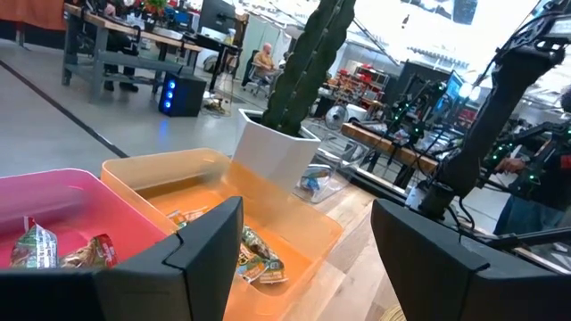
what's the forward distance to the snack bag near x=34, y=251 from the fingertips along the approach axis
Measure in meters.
0.094m
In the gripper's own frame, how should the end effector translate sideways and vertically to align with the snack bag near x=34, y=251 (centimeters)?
21.4cm to the left; 8.9cm down
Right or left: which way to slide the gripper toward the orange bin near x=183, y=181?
left
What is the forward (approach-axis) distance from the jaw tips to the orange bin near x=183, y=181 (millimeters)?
321mm
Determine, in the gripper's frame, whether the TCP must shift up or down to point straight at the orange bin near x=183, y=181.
down
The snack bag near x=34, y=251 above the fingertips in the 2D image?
no
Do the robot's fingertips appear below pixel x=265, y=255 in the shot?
no
